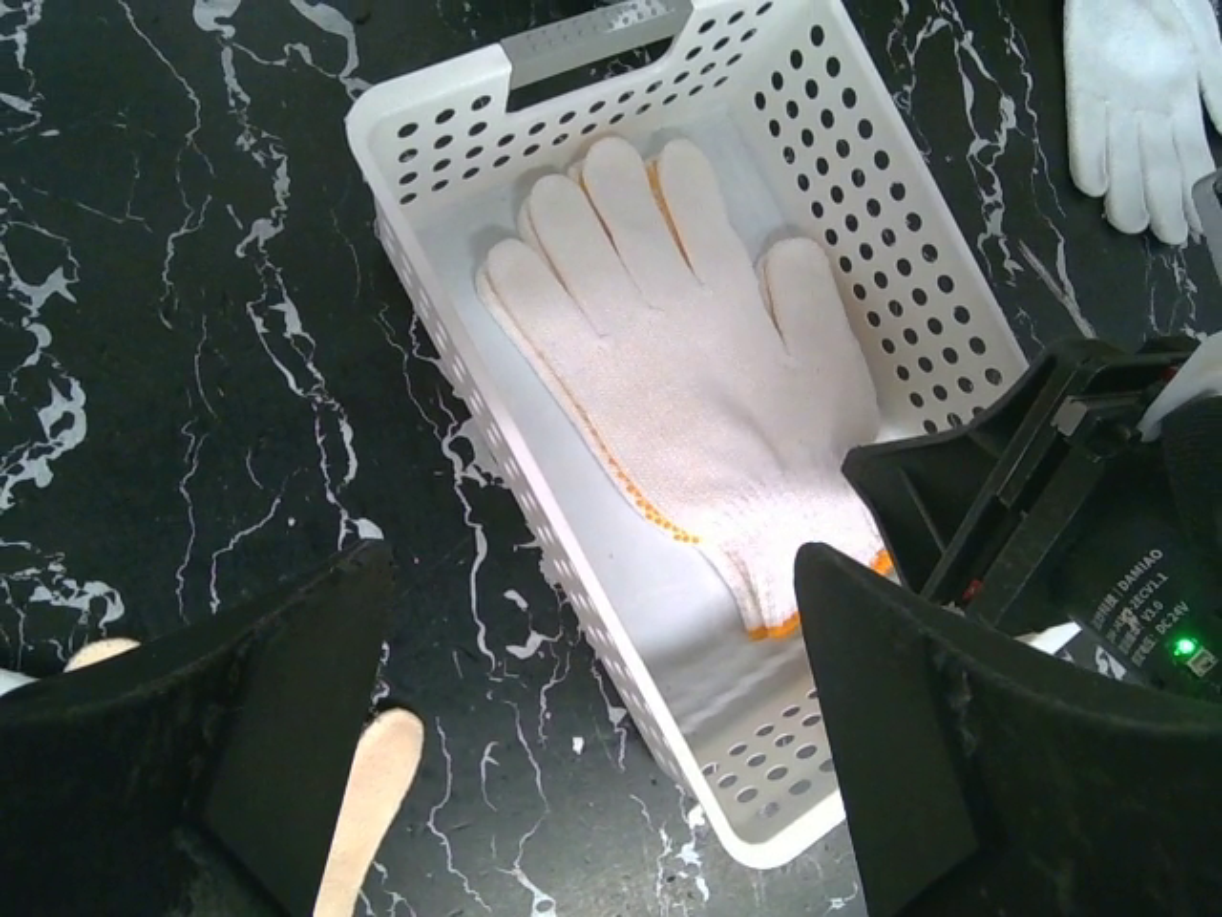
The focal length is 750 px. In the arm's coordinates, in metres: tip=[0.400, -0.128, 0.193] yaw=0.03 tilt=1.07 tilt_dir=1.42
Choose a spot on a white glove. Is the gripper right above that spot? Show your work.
White glove: at (718, 396)
Spot straight below the gripper: (471, 577)
Error right in the image ≈ 0.107 m
Error up in the image ≈ 0.082 m
Image right, in the arm's axes = (cos(yaw), sin(yaw)) = (cos(0.03), sin(0.03)) = (1.000, 0.030)
Image up, in the arm's axes = (-sin(yaw), cos(yaw)) = (-0.030, 1.000)
Move = error right * image right + error up * image up = 0.107 * (1.000, 0.030) + 0.082 * (-0.030, 1.000) = (0.105, 0.085) m
New position = tip + move = (0.400, -0.128) + (0.105, 0.085) = (0.505, -0.043) m
Length of the move = sqrt(0.105^2 + 0.085^2) = 0.135 m
Lined up (within 0.02 m)? 0.135 >= 0.02, so no
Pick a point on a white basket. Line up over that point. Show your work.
White basket: at (770, 85)
Spot straight below the gripper: (471, 577)
Error right in the image ≈ 0.127 m
Error up in the image ≈ 0.229 m
Image right, in the arm's axes = (cos(yaw), sin(yaw)) = (cos(0.03), sin(0.03)) = (1.000, 0.030)
Image up, in the arm's axes = (-sin(yaw), cos(yaw)) = (-0.030, 1.000)
Move = error right * image right + error up * image up = 0.127 * (1.000, 0.030) + 0.229 * (-0.030, 1.000) = (0.120, 0.233) m
New position = tip + move = (0.400, -0.128) + (0.120, 0.233) = (0.520, 0.105) m
Length of the move = sqrt(0.120^2 + 0.233^2) = 0.262 m
Lined up before the move (within 0.02 m)? 0.262 >= 0.02, so no
